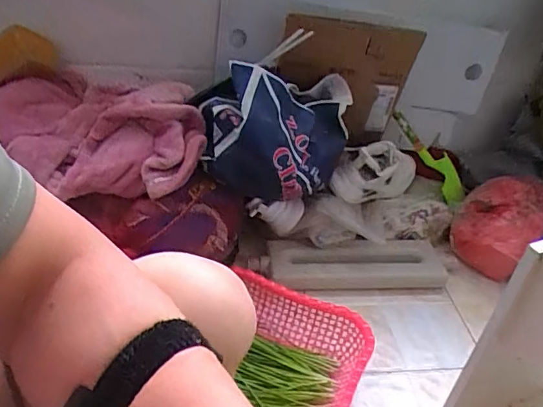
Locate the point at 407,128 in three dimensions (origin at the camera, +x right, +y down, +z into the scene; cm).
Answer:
(28.1, -15.4, 99.9)

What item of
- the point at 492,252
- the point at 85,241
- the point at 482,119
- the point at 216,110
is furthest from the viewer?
the point at 482,119

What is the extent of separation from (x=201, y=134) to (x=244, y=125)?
8.9 cm

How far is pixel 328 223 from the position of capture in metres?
0.93

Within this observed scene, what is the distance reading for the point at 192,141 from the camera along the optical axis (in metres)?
0.78

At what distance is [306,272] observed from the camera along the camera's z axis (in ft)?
3.04

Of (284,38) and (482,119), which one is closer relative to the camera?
(284,38)

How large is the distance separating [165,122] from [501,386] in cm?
72.3

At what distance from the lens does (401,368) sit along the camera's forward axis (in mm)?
835

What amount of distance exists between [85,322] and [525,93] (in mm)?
1150

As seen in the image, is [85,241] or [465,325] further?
[465,325]

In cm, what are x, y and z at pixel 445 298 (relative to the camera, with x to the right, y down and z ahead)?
(34.2, 18.7, 94.8)

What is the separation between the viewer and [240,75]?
727 mm

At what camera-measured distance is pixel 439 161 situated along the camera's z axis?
1008mm

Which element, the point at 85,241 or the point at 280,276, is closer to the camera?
the point at 85,241

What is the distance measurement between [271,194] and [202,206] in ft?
0.40

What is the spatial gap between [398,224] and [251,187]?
0.34m

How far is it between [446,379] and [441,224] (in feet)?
1.05

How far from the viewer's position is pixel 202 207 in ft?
2.81

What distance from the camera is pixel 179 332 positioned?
24.8cm

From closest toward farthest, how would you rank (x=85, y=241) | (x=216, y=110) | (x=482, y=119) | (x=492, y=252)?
(x=85, y=241) < (x=216, y=110) < (x=492, y=252) < (x=482, y=119)

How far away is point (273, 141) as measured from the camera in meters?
0.77

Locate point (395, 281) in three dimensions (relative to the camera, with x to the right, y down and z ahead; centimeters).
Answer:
(24.4, 15.3, 95.1)
